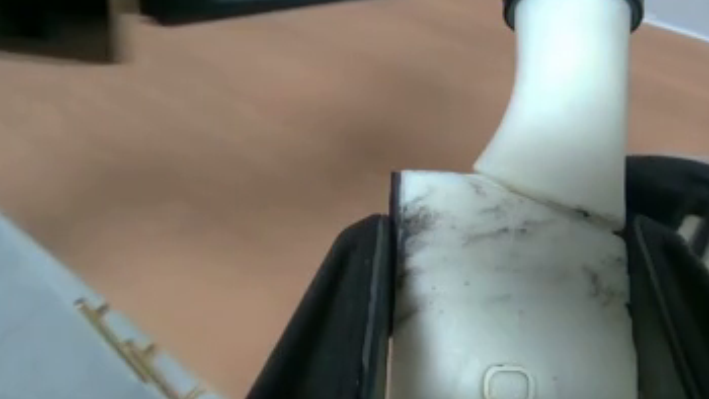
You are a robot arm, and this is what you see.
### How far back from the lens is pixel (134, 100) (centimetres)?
Approximately 86.2 cm.

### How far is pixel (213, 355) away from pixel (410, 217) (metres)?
I get 0.443 m.

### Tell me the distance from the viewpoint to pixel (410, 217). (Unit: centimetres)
Pixel (410, 217) sits about 12.9 cm away.

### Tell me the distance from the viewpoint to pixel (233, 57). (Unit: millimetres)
That's 898 mm.

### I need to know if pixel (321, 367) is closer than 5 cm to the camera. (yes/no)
No

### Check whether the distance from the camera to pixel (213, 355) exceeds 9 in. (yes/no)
Yes

